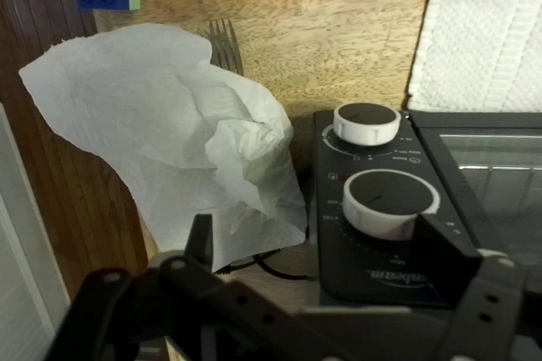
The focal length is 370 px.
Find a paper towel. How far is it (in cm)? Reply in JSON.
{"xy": [183, 124], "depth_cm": 31.2}
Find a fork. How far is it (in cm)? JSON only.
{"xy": [226, 54], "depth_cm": 30.9}
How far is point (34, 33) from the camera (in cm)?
128.1
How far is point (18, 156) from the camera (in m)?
1.521
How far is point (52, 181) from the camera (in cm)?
156.0
